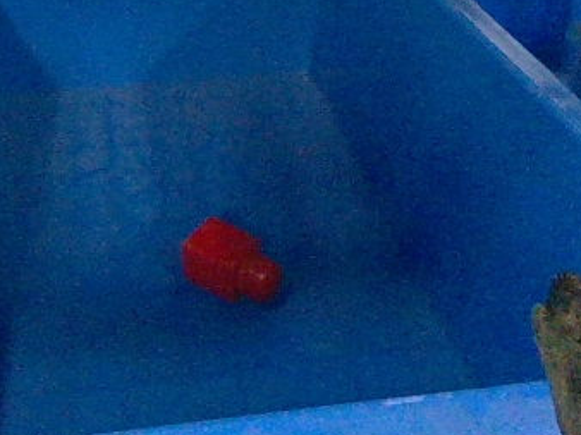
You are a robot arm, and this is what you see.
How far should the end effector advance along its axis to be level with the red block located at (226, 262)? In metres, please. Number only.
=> 0.240
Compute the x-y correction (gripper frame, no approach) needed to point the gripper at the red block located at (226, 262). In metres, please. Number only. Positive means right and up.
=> [0.007, -0.204]
